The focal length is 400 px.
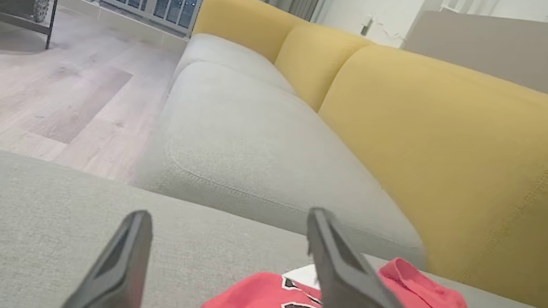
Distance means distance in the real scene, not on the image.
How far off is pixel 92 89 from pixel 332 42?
1144mm

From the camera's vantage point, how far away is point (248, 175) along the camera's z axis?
69.2 cm

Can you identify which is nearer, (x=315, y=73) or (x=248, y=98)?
(x=248, y=98)

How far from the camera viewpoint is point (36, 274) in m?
0.26

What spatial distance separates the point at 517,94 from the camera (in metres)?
0.86

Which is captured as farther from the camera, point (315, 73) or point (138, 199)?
point (315, 73)

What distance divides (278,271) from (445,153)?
0.65 meters

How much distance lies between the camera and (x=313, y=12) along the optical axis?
369.3cm

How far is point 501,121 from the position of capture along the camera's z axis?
2.711ft

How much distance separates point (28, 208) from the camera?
330 millimetres

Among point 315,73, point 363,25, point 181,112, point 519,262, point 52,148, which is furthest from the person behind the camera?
point 363,25

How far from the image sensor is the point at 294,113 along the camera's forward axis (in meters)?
1.27

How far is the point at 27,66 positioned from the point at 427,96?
1.69 metres

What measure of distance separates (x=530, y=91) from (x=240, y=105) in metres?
0.65

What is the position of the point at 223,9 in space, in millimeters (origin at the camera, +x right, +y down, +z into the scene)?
(-354, -1013, 2833)

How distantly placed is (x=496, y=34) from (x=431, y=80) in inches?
19.92

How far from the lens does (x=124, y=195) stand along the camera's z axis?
424 mm

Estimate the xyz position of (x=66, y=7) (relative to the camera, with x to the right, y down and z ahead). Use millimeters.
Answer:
(-1853, -1321, 3437)

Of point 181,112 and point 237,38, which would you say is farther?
point 237,38

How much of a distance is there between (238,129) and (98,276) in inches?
30.52

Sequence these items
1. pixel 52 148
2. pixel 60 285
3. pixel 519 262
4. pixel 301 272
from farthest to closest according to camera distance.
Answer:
1. pixel 52 148
2. pixel 519 262
3. pixel 301 272
4. pixel 60 285

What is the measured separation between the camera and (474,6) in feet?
6.34

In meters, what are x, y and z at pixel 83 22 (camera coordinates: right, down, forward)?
(-1.558, -1.088, 3.159)
